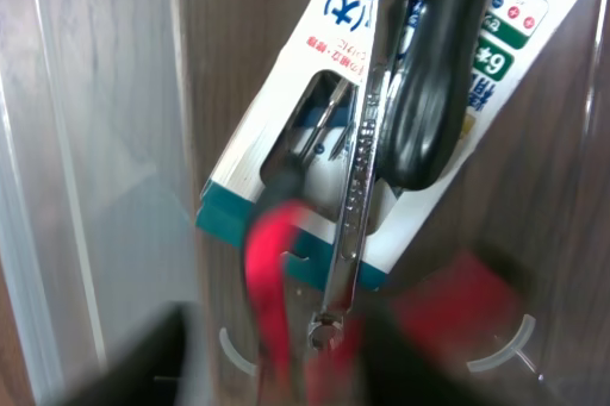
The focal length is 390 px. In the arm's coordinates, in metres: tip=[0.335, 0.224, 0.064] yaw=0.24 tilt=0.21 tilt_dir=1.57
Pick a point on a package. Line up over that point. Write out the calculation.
Package: at (324, 54)
Going straight down, the gripper lands at: (258, 230)
Gap right in the image ≈ 0.019 m
Gap up in the image ≈ 0.070 m
Image right, in the arm's axes = (cos(yaw), sin(yaw)) = (cos(0.24), sin(0.24)) = (0.971, 0.238)
Image up, in the arm's axes = (-sin(yaw), cos(yaw)) = (-0.238, 0.971)
Move = gap right · image right + gap up · image up = 0.019 · (0.971, 0.238) + 0.070 · (-0.238, 0.971) = (0.002, 0.072) m
Goal = tip + move = (0.335, 0.224) + (0.002, 0.072) = (0.337, 0.296) m
Length of the move = √(0.002² + 0.072²) = 0.072 m
Lined up before the move (within 0.02 m)? 0.072 ≥ 0.02, so no
